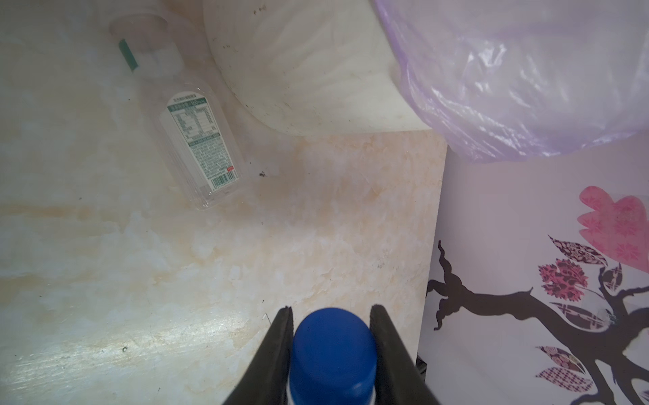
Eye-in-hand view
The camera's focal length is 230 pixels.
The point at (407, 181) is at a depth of 54.3 cm.
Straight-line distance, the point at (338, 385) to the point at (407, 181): 51.7 cm.
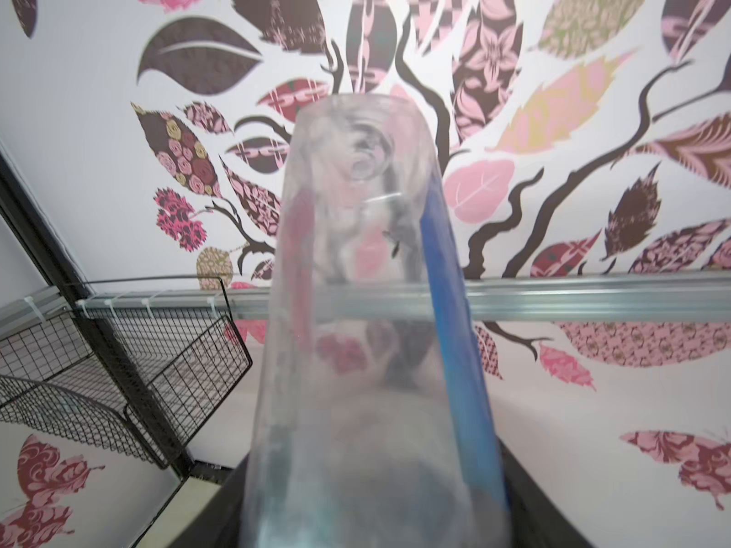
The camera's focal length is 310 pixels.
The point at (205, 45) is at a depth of 30.2 cm.
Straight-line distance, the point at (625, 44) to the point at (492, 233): 16.0 cm.
